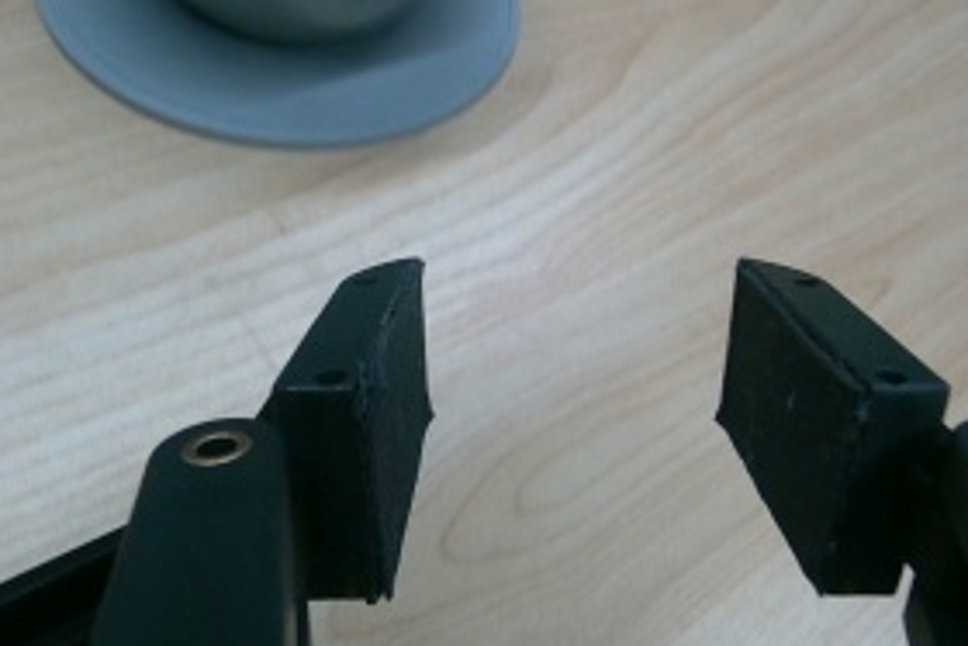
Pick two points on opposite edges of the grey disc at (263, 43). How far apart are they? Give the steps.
Real size ≈ 14.4 cm
Opposite edges: (53, 35), (513, 53)
Size in the image = √((513 − 53)² + (53 − 35)²) = 460 px
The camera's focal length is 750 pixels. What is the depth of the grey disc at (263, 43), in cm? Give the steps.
Distance from the camera = focal length × real size ÷ size in the image = 750 × 14.4 ÷ 460 = 23.5 cm
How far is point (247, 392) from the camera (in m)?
0.185
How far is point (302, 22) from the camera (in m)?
0.230
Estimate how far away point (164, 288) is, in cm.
19.4
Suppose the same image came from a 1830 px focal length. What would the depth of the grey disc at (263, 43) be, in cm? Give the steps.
Distance from the camera = focal length × real size ÷ size in the image = 1830 × 14.4 ÷ 460 = 57.3 cm
